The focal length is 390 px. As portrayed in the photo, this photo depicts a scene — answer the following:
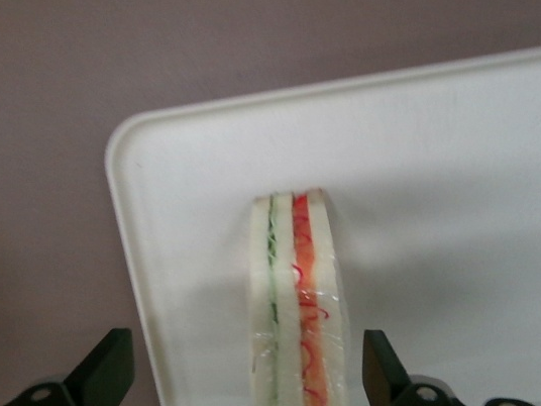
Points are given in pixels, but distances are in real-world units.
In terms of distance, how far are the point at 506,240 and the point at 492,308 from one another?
0.164 feet

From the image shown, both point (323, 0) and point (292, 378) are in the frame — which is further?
point (323, 0)

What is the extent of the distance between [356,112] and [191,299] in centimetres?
17.4

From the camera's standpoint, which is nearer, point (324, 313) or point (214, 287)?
point (324, 313)

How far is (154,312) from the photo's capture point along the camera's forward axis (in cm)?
28.5

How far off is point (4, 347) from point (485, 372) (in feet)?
1.186

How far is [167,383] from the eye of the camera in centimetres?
29.1

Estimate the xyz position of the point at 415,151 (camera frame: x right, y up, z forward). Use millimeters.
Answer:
(97, 34, 259)

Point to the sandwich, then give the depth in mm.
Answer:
[297,304], 215 mm

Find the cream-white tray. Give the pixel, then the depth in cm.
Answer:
(458, 214), 26.4 cm

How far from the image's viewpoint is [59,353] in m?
0.298

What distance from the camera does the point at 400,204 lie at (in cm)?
26.5

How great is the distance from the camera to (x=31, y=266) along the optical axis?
0.288 m

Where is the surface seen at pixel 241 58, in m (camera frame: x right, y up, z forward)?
(-0.019, 0.095, 0.258)

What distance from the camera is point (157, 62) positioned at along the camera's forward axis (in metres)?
0.261

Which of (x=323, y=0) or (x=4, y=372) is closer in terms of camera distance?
(x=323, y=0)

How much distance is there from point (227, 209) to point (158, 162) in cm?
5.7

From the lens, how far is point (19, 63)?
0.267 m

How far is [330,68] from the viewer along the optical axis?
0.255m
